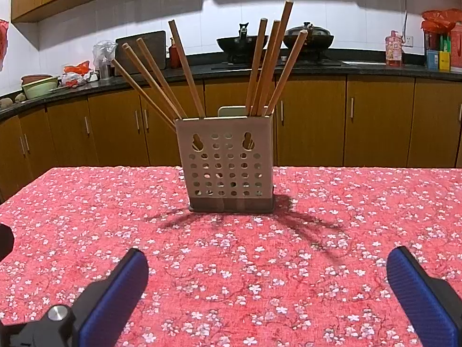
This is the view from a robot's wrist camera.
Question: ok so the perforated square holder at pixel 226,153 and the chopstick at pixel 173,27, which one is further away from the camera in this shot
Answer: perforated square holder

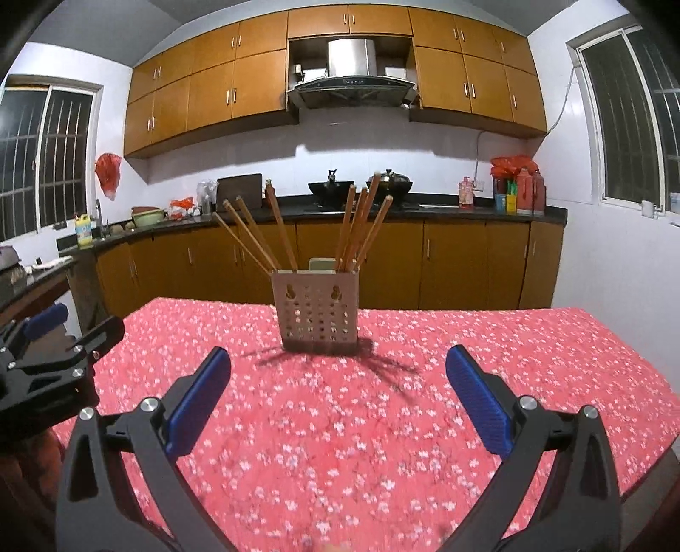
Question: ok so the perforated square holder at pixel 317,303 and the chopstick at pixel 345,226, which one is further away from the camera in this shot
Answer: perforated square holder

